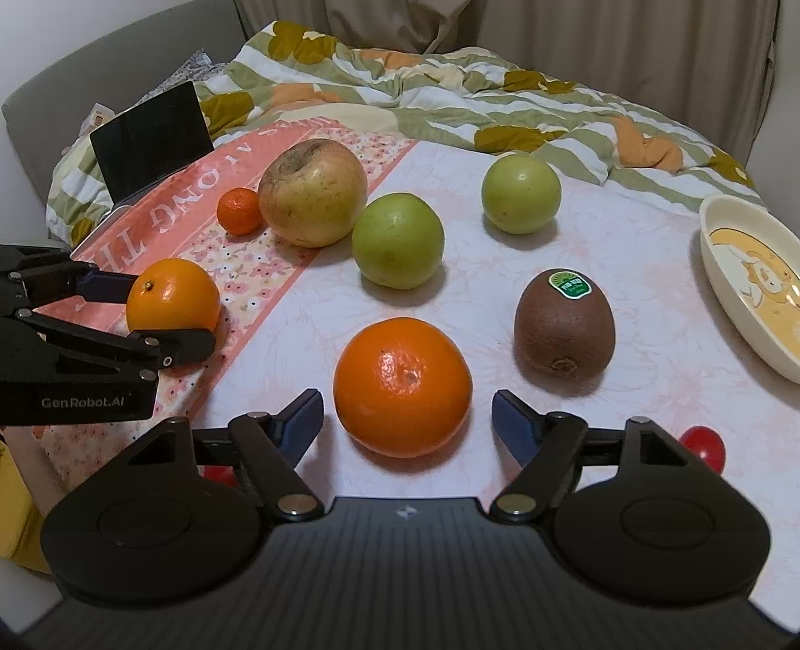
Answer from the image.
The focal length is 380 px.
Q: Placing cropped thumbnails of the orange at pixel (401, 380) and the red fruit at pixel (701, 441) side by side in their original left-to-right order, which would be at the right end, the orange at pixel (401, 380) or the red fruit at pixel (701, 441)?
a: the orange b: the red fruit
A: b
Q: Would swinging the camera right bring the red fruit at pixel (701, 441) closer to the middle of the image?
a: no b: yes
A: b
